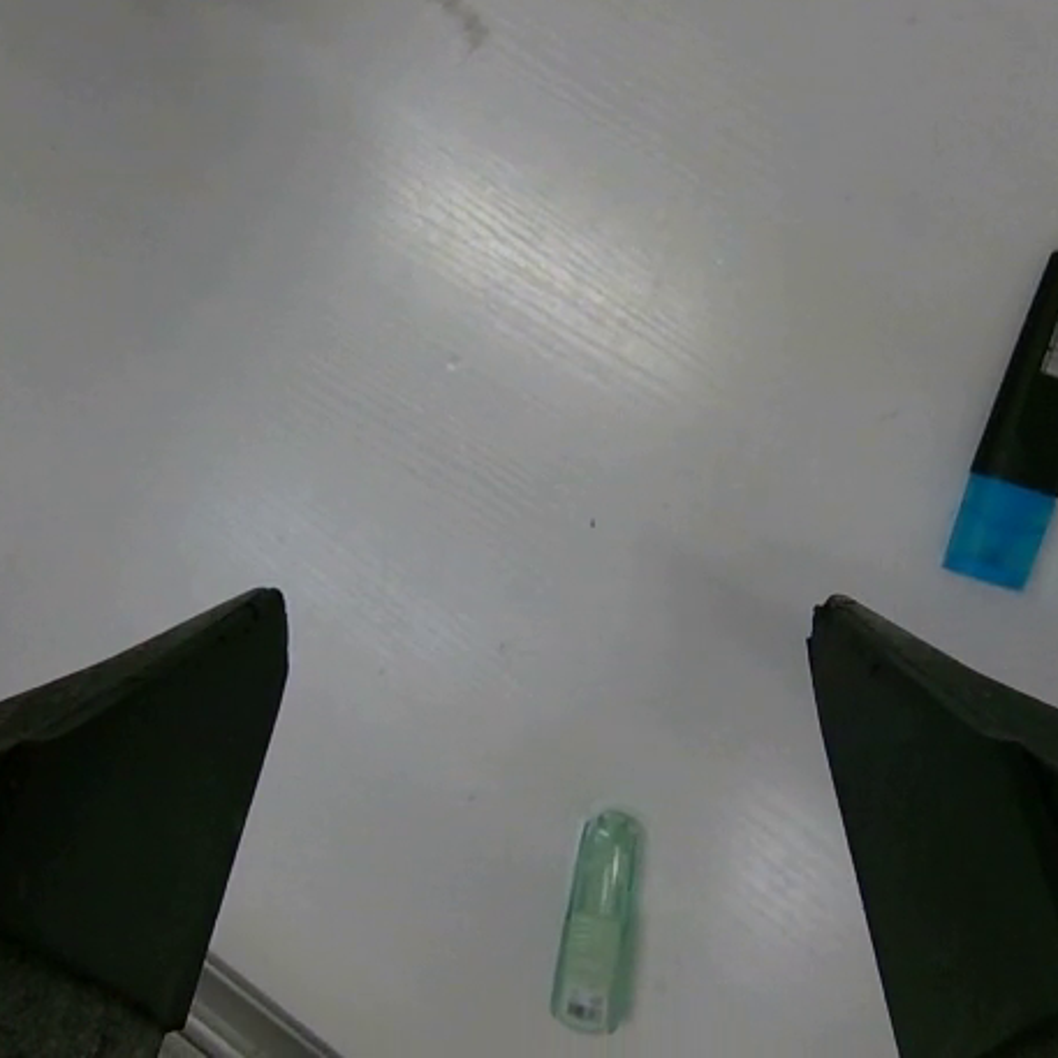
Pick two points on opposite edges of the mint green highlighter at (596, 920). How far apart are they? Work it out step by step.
Actual span ~ 2.5 cm
Edge pixels: (568, 917), (634, 926)
Apparent span = sqrt((634 - 568)**2 + (926 - 917)**2) = 67 px
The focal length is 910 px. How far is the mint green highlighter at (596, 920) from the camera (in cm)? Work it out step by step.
Distance = focal length * actual span / apparent span = 910 * 2.5 / 67 = 34.0 cm
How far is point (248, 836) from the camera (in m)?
0.380
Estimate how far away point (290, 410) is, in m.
0.353
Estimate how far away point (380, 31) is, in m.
0.328
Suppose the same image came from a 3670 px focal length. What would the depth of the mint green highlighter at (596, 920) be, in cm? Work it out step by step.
Distance = focal length * actual span / apparent span = 3670 * 2.5 / 67 = 136.9 cm
